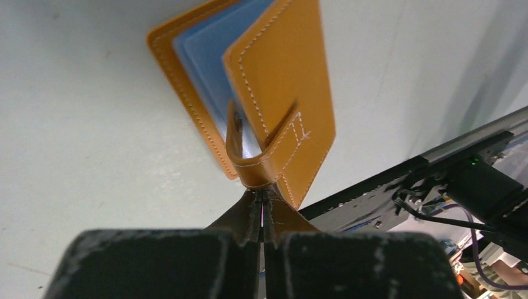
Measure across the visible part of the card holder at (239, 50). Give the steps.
Real size ~ 7.9 cm
Edge pixels: (189, 113), (330, 94)
Size in pixels = sqrt((330 - 189)**2 + (113 - 94)**2) = 142 px
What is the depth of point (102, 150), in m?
0.133
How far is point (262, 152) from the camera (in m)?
0.107
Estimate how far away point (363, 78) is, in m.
0.189
